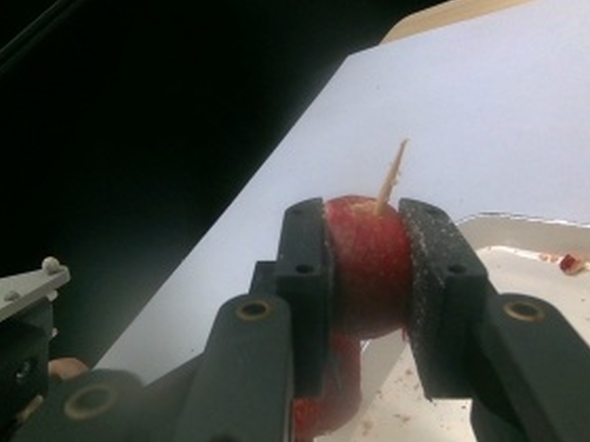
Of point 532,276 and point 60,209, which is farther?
point 60,209

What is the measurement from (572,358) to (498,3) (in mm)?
482

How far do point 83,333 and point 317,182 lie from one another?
89.6cm

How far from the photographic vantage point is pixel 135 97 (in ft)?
3.463

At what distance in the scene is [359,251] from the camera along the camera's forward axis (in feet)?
0.315

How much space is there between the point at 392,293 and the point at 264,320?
3.4 cm

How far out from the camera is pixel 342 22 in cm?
116.7

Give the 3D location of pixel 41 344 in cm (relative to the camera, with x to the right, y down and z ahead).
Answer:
(-8.7, 4.2, 16.3)

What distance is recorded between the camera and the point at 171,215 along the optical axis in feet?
3.648

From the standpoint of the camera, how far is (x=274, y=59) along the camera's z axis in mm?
1129

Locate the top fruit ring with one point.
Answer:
(365, 264)

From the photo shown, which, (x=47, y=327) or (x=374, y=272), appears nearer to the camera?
(x=374, y=272)

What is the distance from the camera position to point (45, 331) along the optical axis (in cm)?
16.5

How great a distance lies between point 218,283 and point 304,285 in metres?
0.352

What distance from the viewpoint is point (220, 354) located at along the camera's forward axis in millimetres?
65

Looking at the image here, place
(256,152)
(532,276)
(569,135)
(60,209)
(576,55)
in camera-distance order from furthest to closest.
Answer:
(256,152) → (60,209) → (576,55) → (569,135) → (532,276)

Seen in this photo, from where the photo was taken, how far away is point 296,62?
45.08 inches

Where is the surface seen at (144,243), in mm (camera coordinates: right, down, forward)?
(-354, 52, 1102)
